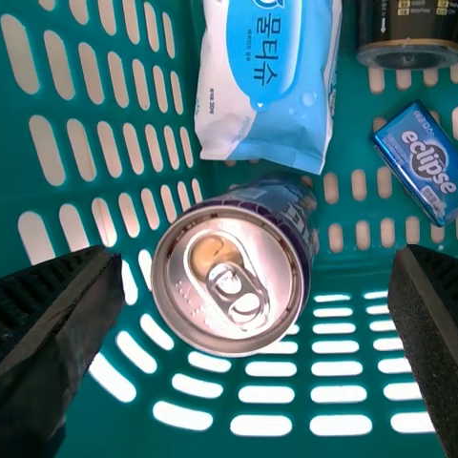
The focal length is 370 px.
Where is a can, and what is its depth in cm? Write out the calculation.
Location: (231, 262)
Endpoints: (152, 266), (311, 266)
Size in pixels = 311 - 152 = 159 px
Physical size: about 5.6 cm
Depth = focal length * physical size / size in pixels = 370 * 5.6 / 159 = 13.0 cm
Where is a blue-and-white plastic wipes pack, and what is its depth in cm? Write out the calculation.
Location: (267, 76)
Endpoints: (199, 77), (335, 87)
Size in pixels = sqrt((335 - 199)^2 + (87 - 77)^2) = 136 px
Physical size: about 8.2 cm
Depth = focal length * physical size / size in pixels = 370 * 8.2 / 136 = 22.3 cm
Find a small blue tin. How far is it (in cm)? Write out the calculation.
Location: (422, 156)
Endpoints: (403, 184), (453, 146)
Size in pixels = sqrt((453 - 403)^2 + (184 - 146)^2) = 63 px
Physical size: about 3.8 cm
Depth = focal length * physical size / size in pixels = 370 * 3.8 / 63 = 22.3 cm
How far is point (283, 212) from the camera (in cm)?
13.6
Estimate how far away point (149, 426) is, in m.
0.151
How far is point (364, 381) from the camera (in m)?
0.177
